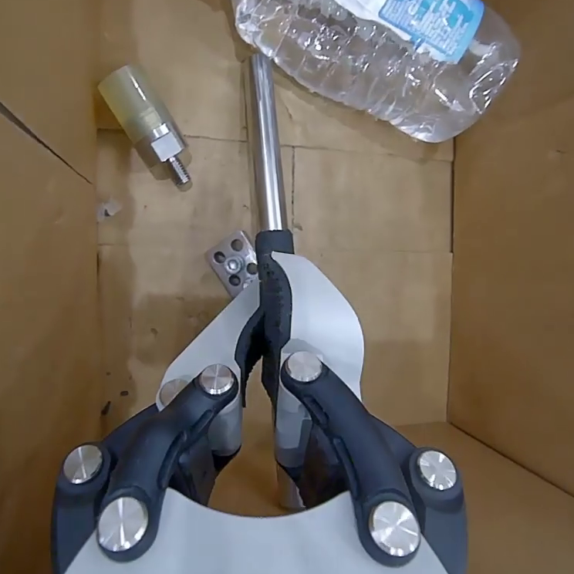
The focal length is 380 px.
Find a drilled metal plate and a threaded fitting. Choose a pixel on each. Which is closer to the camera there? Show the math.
Drilled metal plate: at (229, 261), depth: about 20.2 cm
Threaded fitting: at (142, 109), depth: about 18.1 cm
Comparison: 18.1 < 20.2
Closer: threaded fitting
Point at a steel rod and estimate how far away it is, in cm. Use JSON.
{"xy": [268, 141], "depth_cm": 19.3}
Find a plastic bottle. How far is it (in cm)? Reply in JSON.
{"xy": [359, 18], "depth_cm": 17.0}
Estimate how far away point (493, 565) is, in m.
0.134
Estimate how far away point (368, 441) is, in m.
0.068
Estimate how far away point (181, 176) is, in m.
0.196
